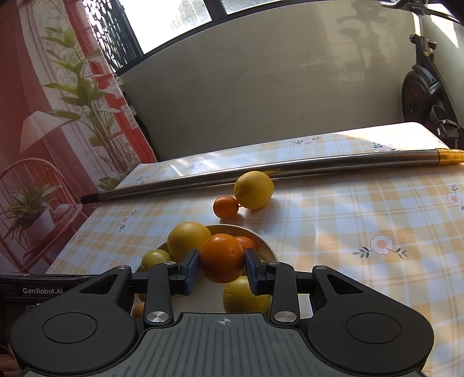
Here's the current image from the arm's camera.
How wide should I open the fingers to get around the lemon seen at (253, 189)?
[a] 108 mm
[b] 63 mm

b

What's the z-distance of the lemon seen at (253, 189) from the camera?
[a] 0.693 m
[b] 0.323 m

b

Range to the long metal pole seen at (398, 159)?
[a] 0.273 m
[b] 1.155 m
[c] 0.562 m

a

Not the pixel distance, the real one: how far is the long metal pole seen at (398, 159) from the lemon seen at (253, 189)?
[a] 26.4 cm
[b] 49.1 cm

a

